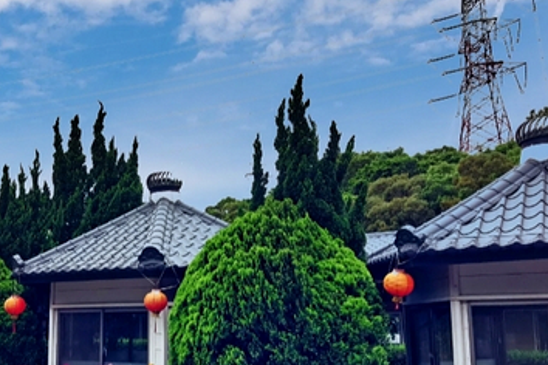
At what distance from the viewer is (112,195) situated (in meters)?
13.5

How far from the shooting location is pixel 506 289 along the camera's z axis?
8203mm

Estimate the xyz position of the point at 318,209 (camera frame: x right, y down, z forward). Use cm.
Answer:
(59, 40, 956)

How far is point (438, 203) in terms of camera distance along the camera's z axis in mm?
31158

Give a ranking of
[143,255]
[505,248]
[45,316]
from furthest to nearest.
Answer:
[45,316]
[143,255]
[505,248]

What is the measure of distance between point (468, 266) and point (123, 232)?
19.9 feet

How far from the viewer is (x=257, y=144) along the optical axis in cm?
1020

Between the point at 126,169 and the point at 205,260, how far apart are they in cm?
579

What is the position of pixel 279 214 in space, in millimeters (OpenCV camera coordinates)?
(51, 440, 9045)

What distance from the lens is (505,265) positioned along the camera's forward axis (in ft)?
27.2

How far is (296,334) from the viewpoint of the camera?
8324 millimetres

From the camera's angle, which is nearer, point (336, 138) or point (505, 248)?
point (505, 248)

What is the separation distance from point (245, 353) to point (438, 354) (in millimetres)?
2547

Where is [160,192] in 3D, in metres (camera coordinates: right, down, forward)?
(-2.31, 0.21, 13.32)

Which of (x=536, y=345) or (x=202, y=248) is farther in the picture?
(x=202, y=248)

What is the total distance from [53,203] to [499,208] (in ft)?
28.9

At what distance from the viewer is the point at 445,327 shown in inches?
344

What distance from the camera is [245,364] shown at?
807 centimetres

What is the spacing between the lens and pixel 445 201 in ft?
101

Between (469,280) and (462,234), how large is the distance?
23.2 inches

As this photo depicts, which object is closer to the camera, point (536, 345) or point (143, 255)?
point (536, 345)

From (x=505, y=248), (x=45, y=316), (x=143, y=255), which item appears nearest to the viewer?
(x=505, y=248)

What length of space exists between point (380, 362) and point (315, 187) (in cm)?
259
